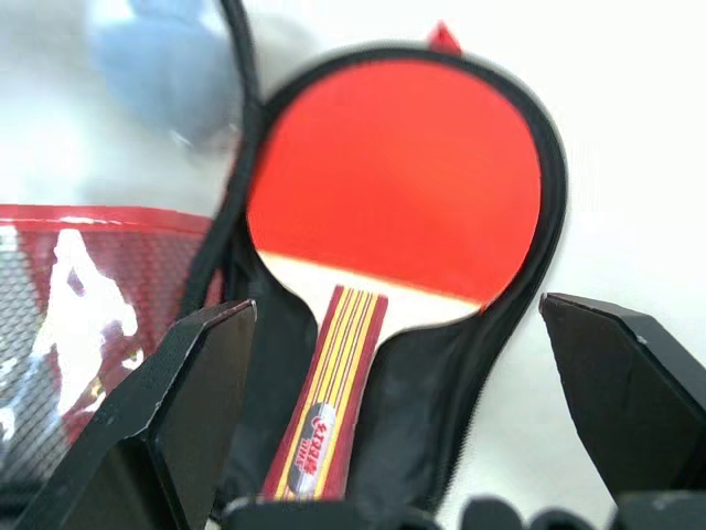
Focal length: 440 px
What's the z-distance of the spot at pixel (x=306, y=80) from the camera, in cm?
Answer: approx. 25.5 cm
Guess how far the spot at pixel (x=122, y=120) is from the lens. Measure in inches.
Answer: approx. 10.0 in
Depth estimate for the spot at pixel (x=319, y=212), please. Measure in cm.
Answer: approx. 22.1 cm
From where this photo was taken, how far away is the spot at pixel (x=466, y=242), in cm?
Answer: approx. 21.2 cm
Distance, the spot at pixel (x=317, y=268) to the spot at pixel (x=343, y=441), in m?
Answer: approx. 0.078 m
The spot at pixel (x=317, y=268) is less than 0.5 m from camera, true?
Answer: yes
